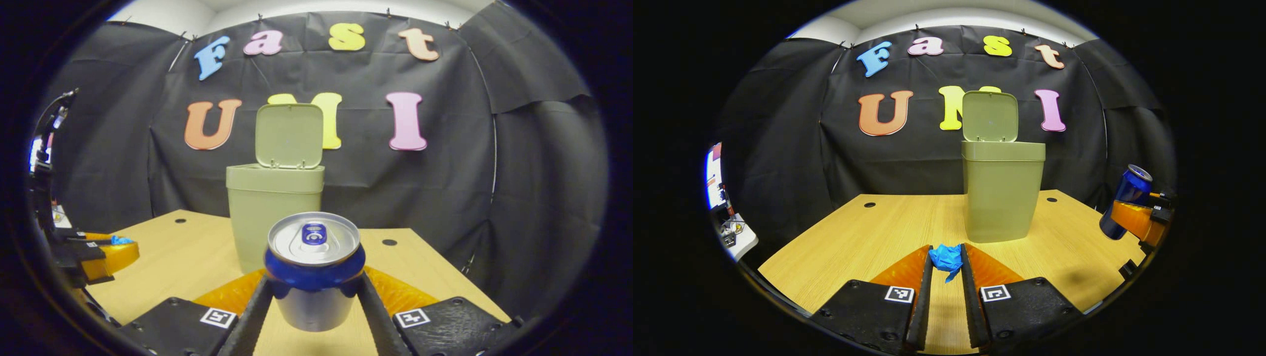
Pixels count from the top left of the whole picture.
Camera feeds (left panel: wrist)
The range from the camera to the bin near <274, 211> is 36.1 centimeters.
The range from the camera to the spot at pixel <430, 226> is 75.0 centimeters.
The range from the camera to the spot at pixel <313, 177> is 35.5 centimeters.
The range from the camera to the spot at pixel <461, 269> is 72.4 centimeters.
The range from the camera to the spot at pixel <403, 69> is 72.4 centimeters.
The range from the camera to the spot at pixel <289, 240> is 11.1 centimeters.
